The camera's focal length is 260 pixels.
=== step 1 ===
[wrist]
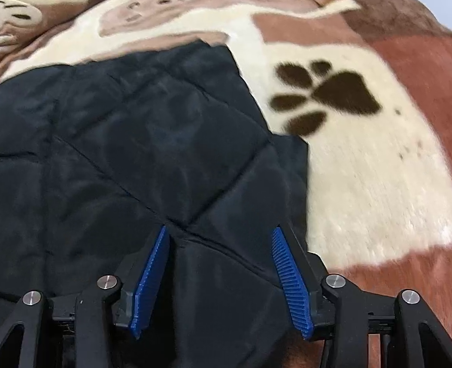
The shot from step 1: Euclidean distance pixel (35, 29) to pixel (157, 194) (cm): 68
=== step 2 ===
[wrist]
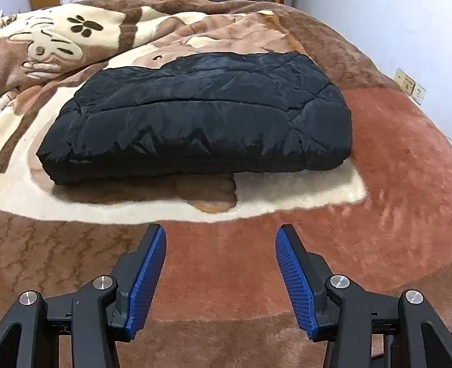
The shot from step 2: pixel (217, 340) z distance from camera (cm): 24
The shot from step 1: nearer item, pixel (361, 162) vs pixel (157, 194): pixel (157, 194)
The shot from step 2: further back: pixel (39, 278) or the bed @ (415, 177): bed @ (415, 177)
